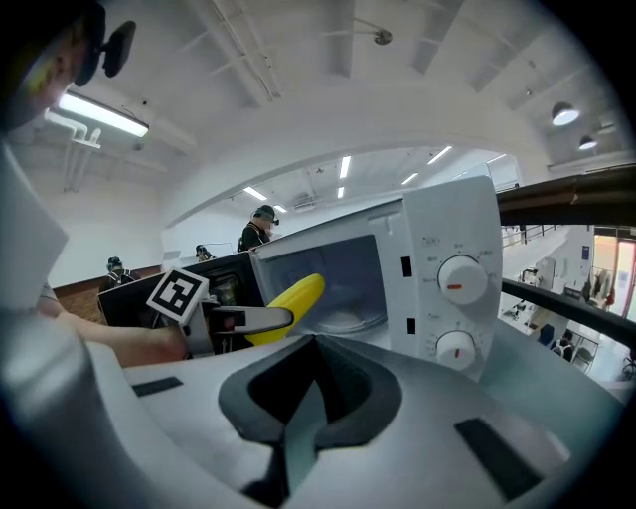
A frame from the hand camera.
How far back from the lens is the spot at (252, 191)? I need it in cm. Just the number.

391.8

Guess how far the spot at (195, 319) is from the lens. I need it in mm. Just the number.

134

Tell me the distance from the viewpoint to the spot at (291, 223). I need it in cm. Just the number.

581.3

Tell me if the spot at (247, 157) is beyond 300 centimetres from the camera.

Nope.

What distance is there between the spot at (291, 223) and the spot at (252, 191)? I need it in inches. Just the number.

84.2

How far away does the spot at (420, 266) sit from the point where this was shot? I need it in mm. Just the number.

130

